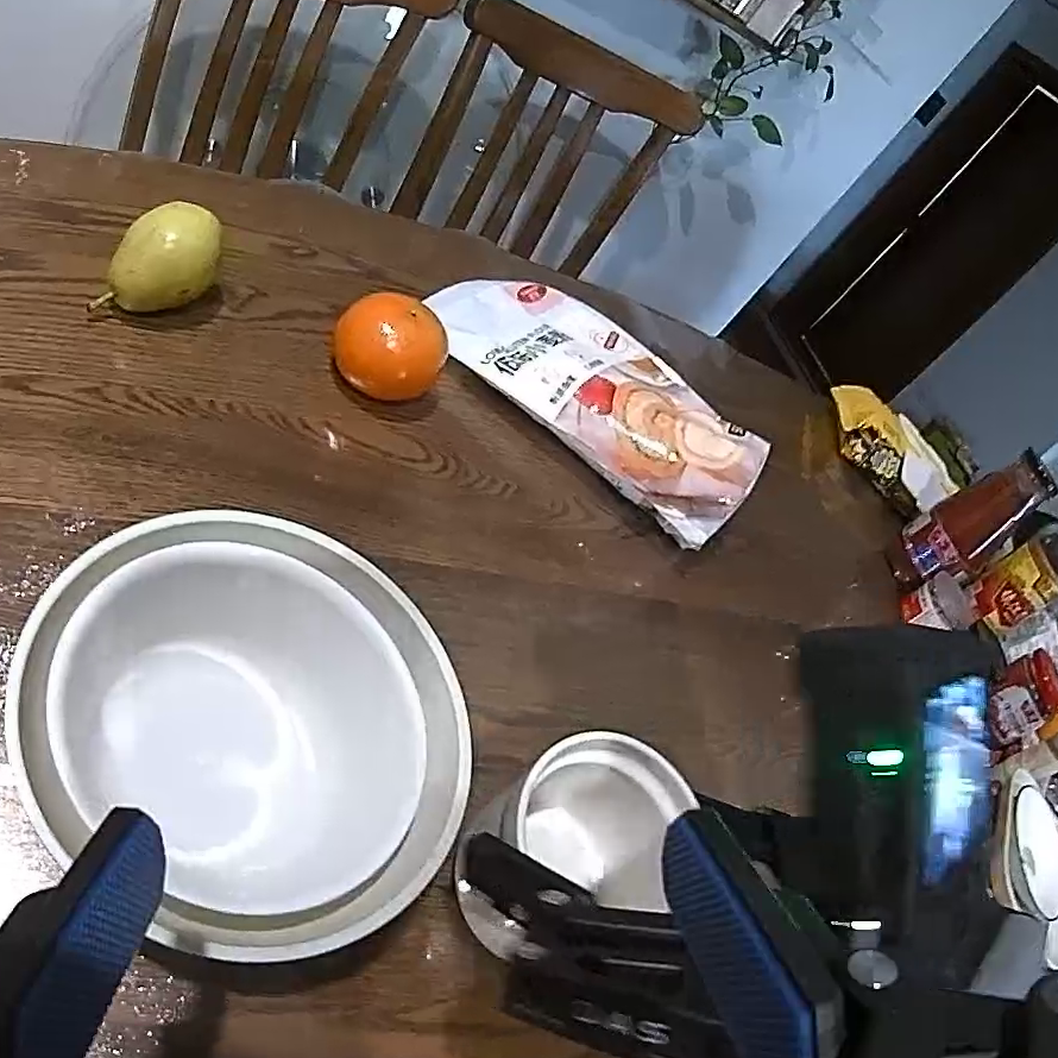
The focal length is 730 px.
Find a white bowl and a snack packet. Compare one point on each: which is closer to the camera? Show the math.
White bowl: at (231, 697), depth ≈ 24.9 cm
Snack packet: at (535, 342), depth ≈ 43.3 cm
Comparison: 24.9 < 43.3
Closer to the camera: white bowl
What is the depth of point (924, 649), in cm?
12.3
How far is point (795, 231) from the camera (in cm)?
130.3
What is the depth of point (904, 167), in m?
2.306
